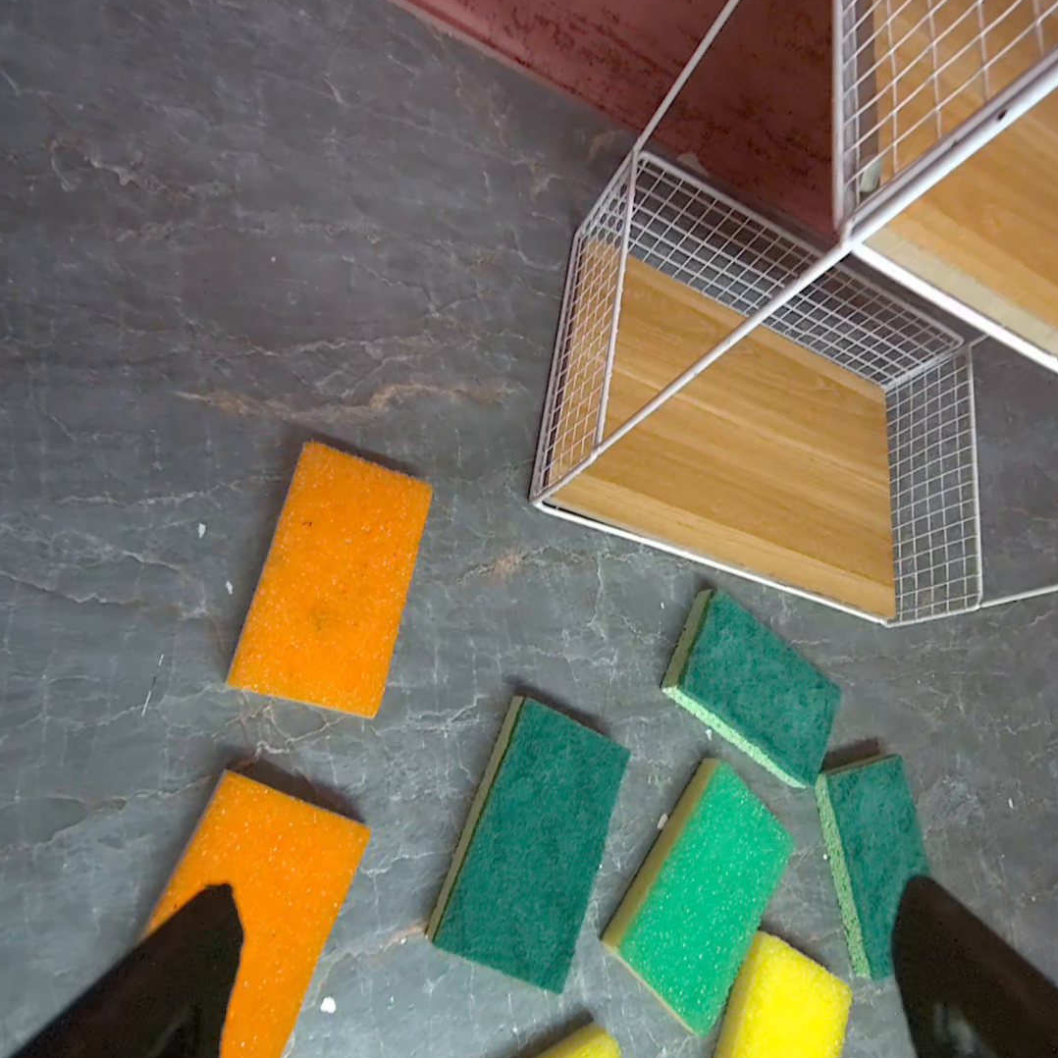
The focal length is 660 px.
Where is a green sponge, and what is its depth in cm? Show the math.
Pixel: (517, 891)
Endpoints: (468, 819), (598, 866)
Size in the image = sqrt((598 - 468)^2 + (866 - 819)^2) = 138 px
Physical size: about 7.3 cm
Distance from the camera = focal length * physical size / size in the image = 660 * 7.3 / 138 = 34.9 cm
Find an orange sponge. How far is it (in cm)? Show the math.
Pixel: (341, 563)
Endpoints: (301, 701), (373, 464)
Size in the image = sqrt((373 - 301)^2 + (701 - 464)^2) = 248 px
Physical size: about 11.4 cm
Distance from the camera = focal length * physical size / size in the image = 660 * 11.4 / 248 = 30.3 cm
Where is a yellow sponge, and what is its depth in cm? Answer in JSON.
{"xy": [785, 1018], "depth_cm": 36.9}
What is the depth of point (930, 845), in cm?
47.6
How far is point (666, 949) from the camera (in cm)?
35.0
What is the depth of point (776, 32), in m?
0.470
